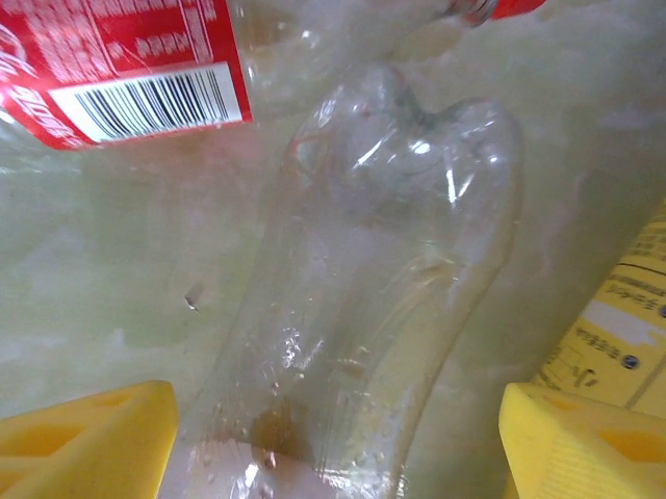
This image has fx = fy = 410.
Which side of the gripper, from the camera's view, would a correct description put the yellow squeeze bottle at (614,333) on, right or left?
right
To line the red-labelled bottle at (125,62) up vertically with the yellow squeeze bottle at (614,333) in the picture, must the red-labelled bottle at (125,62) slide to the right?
yes
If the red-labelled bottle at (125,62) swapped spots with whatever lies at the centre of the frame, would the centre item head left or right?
left
